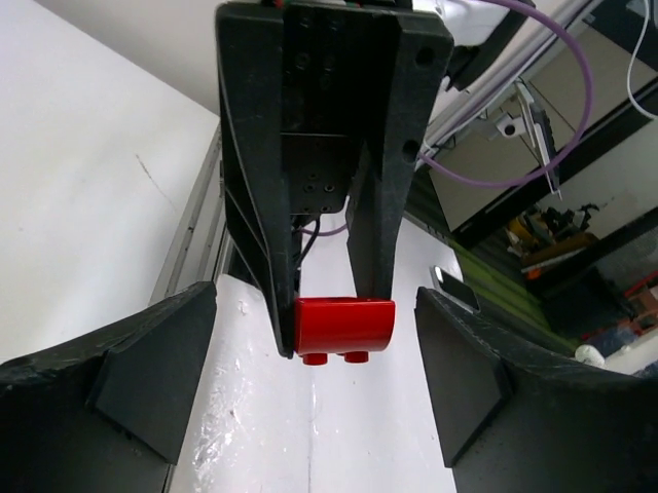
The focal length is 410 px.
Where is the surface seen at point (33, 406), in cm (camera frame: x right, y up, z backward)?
(-4.4, -2.3, -5.9)

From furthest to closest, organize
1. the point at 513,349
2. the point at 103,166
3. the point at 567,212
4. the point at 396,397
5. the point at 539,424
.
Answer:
the point at 567,212
the point at 396,397
the point at 103,166
the point at 513,349
the point at 539,424

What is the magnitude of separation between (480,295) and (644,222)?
5.786 feet

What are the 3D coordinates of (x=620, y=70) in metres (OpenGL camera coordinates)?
(2.044, 1.263, -2.801)

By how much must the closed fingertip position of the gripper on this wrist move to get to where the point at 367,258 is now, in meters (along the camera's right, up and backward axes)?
(0.022, 0.013, -0.022)

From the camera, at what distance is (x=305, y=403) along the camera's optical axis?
0.48m

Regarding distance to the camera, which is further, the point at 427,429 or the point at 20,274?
the point at 427,429

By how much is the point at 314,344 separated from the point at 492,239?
4570mm

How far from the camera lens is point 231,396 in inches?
16.65

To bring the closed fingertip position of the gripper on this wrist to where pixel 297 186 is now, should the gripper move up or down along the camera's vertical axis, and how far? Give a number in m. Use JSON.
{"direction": "up", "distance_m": 0.047}

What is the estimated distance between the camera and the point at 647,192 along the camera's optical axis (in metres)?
3.55

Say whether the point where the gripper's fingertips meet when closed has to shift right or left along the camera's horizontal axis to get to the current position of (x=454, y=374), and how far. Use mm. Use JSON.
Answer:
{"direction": "right", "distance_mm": 38}

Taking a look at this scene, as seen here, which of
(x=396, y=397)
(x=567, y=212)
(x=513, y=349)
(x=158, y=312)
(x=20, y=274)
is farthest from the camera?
(x=567, y=212)

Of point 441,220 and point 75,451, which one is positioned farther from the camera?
point 441,220

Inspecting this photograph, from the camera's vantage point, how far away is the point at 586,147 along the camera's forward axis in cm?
310.0

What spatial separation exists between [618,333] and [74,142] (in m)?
4.60

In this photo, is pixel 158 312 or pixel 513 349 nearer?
pixel 513 349

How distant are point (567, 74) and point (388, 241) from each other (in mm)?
3702

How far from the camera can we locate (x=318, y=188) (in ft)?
0.65

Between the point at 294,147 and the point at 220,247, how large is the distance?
39.1cm

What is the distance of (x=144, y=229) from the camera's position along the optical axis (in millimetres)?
484

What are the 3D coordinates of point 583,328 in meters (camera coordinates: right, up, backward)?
(2.469, -0.758, -3.882)

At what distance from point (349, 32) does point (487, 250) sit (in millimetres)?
4228

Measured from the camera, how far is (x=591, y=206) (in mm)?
3916

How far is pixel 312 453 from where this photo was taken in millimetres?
452

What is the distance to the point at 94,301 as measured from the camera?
394 millimetres

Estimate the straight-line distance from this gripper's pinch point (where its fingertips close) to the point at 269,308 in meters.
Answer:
0.03
